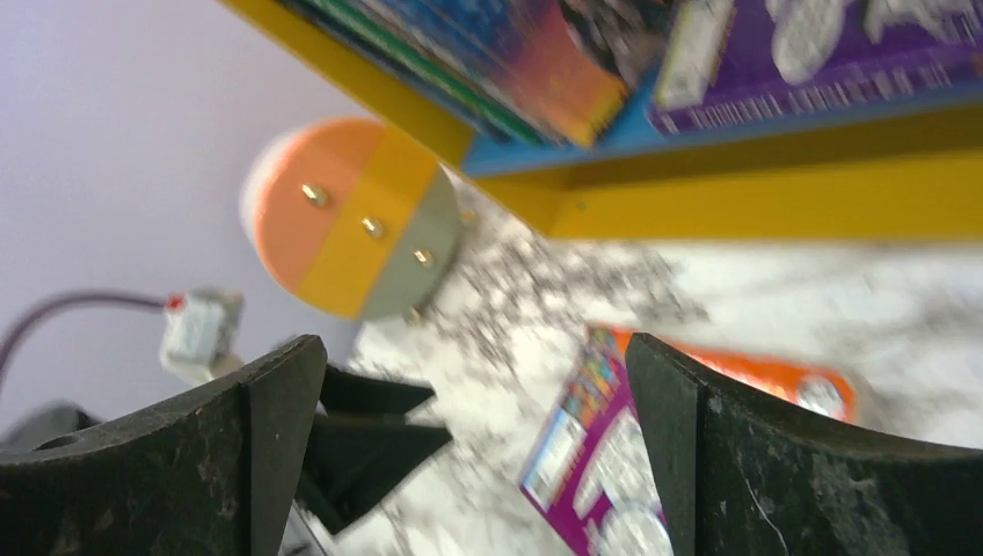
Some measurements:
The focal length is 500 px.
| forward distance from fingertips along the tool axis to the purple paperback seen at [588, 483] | 3.0 cm. |
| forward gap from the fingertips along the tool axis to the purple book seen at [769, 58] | 15.0 cm. |
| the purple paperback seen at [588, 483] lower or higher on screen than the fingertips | Lower. |
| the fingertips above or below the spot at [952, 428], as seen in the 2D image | Above. |
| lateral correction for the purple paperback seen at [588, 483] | Right. |
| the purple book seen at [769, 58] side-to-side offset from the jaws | 13.8 cm to the right. |
